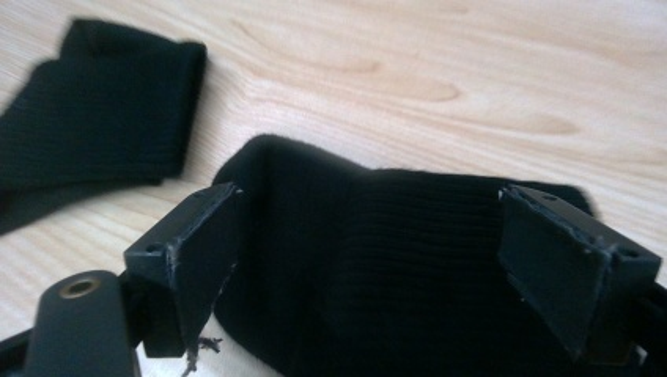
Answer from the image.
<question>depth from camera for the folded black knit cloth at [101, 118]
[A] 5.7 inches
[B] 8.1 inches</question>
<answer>[A]</answer>
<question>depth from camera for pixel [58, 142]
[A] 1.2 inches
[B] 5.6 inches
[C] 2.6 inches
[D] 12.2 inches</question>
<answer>[B]</answer>
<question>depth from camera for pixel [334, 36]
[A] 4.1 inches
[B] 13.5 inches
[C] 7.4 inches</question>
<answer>[C]</answer>
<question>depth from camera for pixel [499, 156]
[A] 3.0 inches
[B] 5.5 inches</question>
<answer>[B]</answer>
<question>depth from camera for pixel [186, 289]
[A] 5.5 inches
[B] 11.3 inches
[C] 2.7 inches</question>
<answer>[C]</answer>
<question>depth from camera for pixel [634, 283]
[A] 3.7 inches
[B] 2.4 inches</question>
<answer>[B]</answer>
